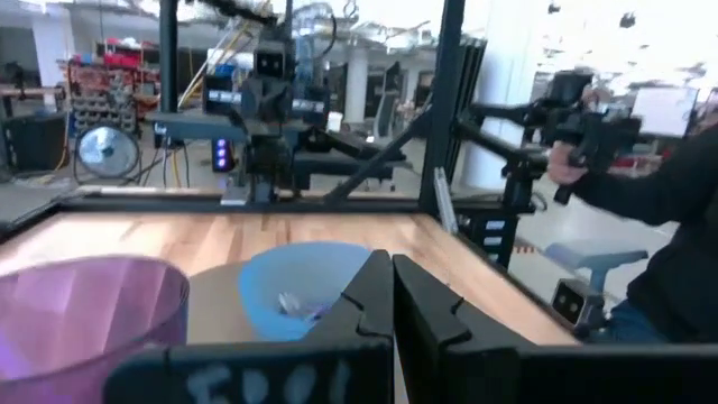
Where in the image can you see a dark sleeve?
(673, 202)

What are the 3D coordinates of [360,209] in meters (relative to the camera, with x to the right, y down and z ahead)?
(-0.003, 0.007, 0.689)

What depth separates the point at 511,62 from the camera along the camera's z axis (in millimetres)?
3754

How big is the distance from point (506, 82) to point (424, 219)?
3.725m

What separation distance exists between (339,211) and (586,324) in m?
0.419

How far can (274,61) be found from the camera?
538mm

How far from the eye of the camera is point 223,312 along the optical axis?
366 millimetres

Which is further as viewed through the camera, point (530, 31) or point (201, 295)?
point (530, 31)

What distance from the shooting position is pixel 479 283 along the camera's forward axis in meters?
0.463

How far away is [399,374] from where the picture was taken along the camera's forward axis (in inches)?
12.26

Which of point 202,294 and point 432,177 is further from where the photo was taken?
point 432,177

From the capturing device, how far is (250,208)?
2.115ft

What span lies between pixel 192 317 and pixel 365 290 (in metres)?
0.334

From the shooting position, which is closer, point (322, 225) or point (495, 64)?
point (322, 225)

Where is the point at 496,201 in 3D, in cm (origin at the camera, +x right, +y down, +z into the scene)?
(33.0, -1.0, 89.1)

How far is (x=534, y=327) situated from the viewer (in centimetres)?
38.9

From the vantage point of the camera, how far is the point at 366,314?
0.224ft

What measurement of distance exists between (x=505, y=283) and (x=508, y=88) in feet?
12.817
